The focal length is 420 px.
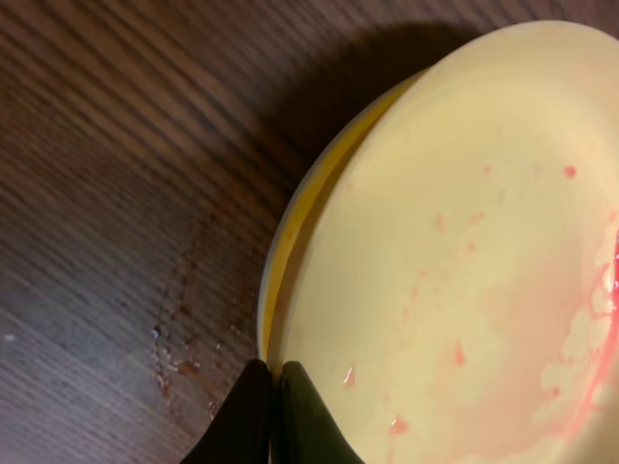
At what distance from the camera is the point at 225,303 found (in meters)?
0.159

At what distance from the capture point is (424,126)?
134 millimetres

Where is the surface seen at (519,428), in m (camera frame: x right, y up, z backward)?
(0.086, -0.081, -0.178)

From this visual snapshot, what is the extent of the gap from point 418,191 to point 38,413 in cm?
16.3

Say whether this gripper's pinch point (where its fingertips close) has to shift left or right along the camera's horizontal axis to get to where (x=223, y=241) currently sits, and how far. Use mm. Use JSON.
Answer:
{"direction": "left", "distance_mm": 23}

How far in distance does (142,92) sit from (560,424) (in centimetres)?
21.1

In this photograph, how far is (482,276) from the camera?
0.158m

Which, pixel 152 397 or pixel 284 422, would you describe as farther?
pixel 152 397

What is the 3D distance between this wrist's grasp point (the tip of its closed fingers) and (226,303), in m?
0.068

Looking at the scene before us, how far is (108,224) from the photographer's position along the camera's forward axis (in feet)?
0.464

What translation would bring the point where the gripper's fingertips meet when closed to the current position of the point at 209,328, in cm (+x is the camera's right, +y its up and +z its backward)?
(-3.0, -0.3, -6.5)

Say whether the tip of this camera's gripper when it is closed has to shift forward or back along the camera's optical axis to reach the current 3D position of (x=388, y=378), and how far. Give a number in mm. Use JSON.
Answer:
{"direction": "forward", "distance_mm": 56}

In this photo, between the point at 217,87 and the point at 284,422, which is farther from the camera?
the point at 217,87

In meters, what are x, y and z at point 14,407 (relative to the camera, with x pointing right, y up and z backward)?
(-0.112, -0.067, -0.149)

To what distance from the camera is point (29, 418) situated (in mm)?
151

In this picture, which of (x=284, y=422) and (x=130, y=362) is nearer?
(x=284, y=422)

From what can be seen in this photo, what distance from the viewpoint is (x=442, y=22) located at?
0.152 m

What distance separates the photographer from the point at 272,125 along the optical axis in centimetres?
14.6

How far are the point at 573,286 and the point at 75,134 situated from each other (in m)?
0.192

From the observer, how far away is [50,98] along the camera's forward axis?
0.128 meters

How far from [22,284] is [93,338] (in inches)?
1.24

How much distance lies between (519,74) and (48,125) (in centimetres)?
15.1

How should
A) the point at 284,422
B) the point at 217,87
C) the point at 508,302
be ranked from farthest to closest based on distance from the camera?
the point at 508,302 → the point at 217,87 → the point at 284,422

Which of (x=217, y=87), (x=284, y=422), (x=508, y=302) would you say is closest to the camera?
(x=284, y=422)

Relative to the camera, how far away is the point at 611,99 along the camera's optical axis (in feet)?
0.475

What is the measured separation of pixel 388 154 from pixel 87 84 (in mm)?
99

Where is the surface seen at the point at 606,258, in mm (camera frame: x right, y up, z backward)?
(115, -10, -172)
